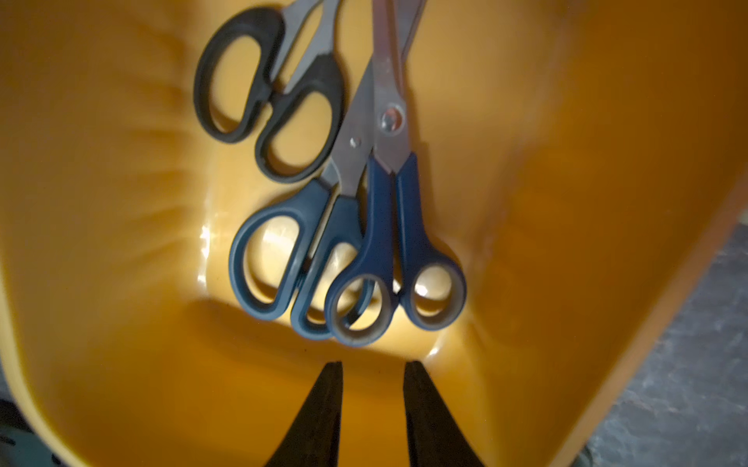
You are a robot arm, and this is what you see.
In this image, the depth of the blue-handled scissors seen at (393, 159) is roughly 10.6 cm.
Horizontally, the shallow mustard-yellow plastic box seen at (123, 294) is offset from the gripper to the left.
Depth-wise, along the approach, the shallow mustard-yellow plastic box seen at (123, 294) lies in front of the fingers by 1.5 cm.
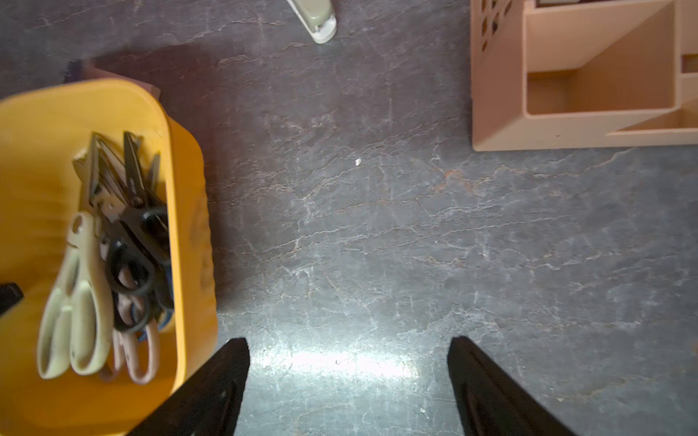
In this image, the depth of the tall beige lattice file organizer seen at (585, 76) is roughly 20.4 cm.
Horizontally, the yellow box seen at (61, 115) is offset from the gripper to the left.
Depth-wise, along the approach, the yellow box seen at (61, 115) lies in front of the fingers by 15.5 cm.
